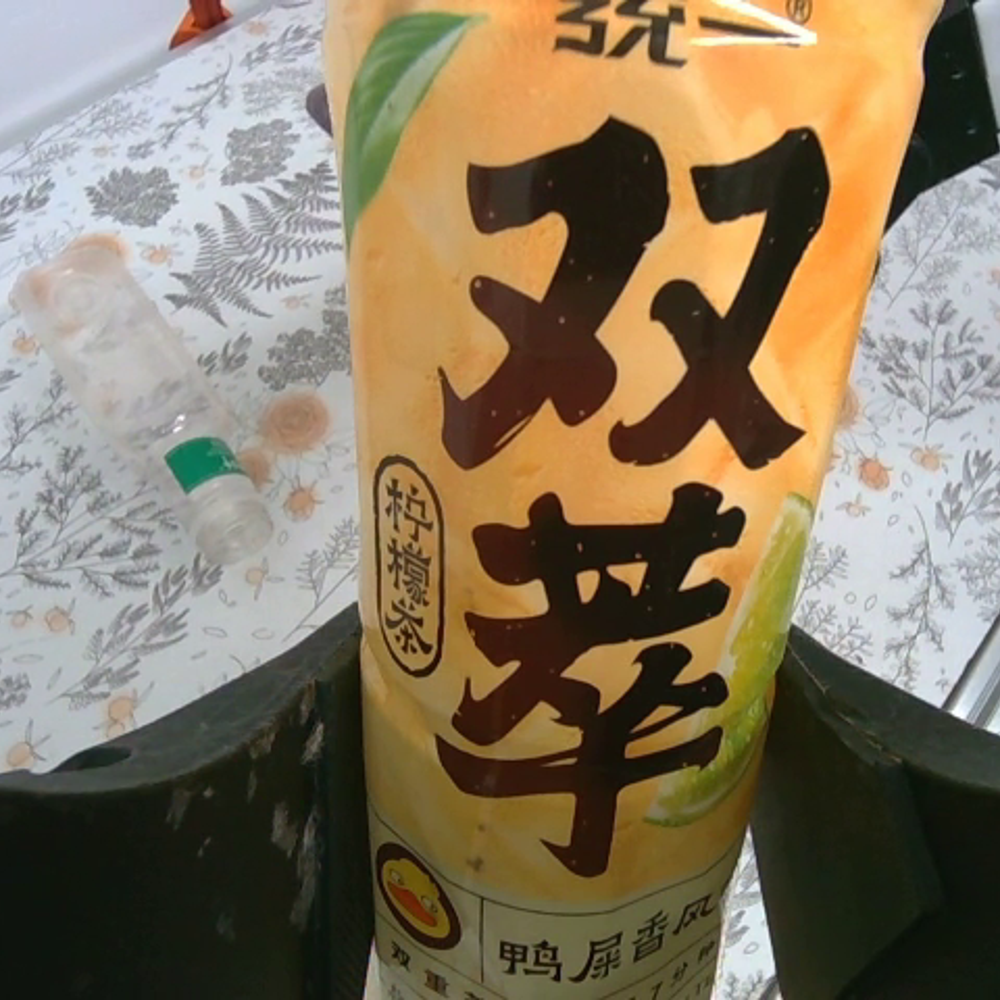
Prompt: Would a ruler show the bottle located at x=123, y=363 as wider than 5 inches? Format: JSON
Response: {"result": false}

Prompt: Find the real distance, not the image one, between the bottle located at x=123, y=363 and the label located at x=198, y=459. Use inches. Format: JSON
Response: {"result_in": 5.2}

